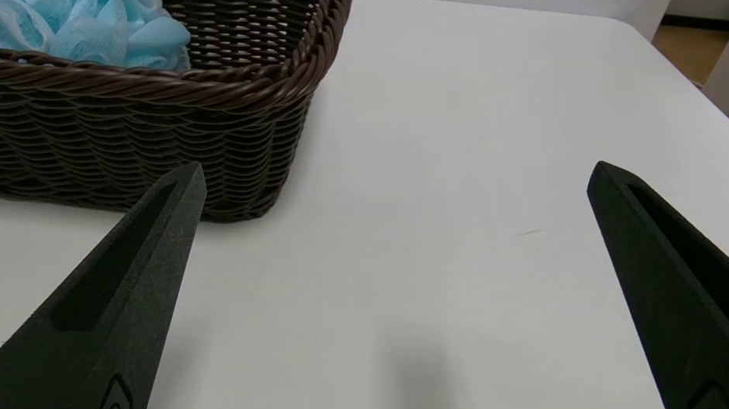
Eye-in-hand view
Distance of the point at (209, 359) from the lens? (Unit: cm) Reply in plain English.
The z-distance from the camera to the point at (209, 359) is 21.3 centimetres.
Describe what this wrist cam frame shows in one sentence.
A dark brown woven basket holding light blue mesh material sits at the upper left of a white tabletop, with two dark gripper fingers at the left and right edges.
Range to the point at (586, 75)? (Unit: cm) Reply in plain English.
The point at (586, 75) appears at a camera distance of 48.7 centimetres.
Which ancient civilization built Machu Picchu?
Machu Picchu was built by the Inca in the 15th century.
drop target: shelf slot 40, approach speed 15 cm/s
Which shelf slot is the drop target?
The drop target is shelf slot 40.
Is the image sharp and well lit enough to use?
Yes, it's evenly lit and reasonably sharp, with soft reflections on the white surface.
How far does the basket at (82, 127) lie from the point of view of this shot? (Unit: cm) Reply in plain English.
The camera sees the basket at (82, 127) at a depth of 21.7 centimetres.
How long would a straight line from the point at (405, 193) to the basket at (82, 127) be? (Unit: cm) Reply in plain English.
The distance from the point at (405, 193) to the basket at (82, 127) is 18.0 centimetres.
